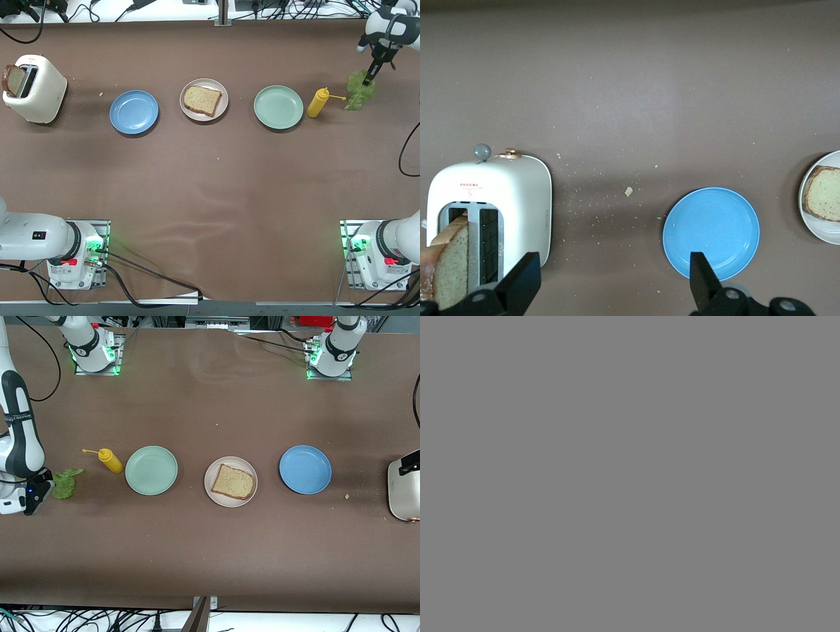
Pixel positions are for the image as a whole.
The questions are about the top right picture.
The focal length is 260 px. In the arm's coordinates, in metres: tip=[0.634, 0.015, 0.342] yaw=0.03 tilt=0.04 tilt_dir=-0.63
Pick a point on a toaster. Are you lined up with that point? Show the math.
Toaster: at (492, 198)
Going straight down, the gripper lands at: (622, 172)
Gap right in the image ≈ -0.175 m
Gap up in the image ≈ -0.005 m
Image right, in the arm's axes = (cos(yaw), sin(yaw)) = (cos(0.03), sin(0.03)) = (1.000, 0.030)
Image up, in the arm's axes = (-sin(yaw), cos(yaw)) = (-0.030, 1.000)
Move = gap right × image right + gap up × image up = -0.175 × (1.000, 0.030) + (-0.005) × (-0.030, 1.000) = (-0.175, -0.010) m
Target = tip + move = (0.634, 0.015) + (-0.175, -0.010) = (0.459, 0.005) m
Length of the move = √((-0.175)² + (-0.010)²) = 0.175 m
Lined up (within 0.02 m)? 0.175 ≥ 0.02, so no
